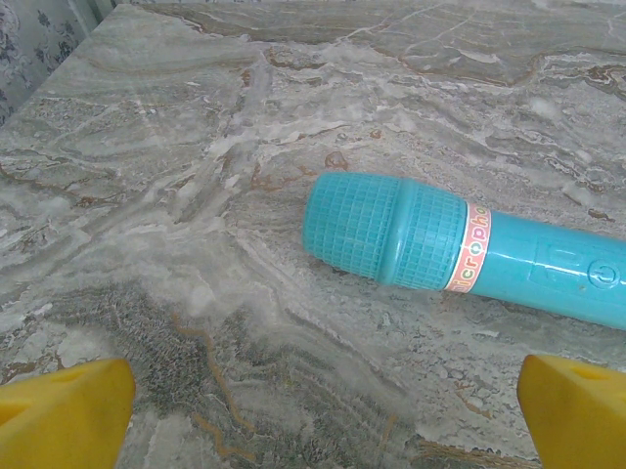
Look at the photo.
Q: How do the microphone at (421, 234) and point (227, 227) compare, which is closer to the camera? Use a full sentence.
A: Of the microphone at (421, 234) and point (227, 227), the lower depth value goes to the microphone at (421, 234).
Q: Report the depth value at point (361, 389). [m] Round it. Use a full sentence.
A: Point (361, 389) lies at roughly 0.15 m from the camera.
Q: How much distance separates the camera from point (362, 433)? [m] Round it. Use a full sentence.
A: Point (362, 433) has a depth from the camera of 0.14 m.
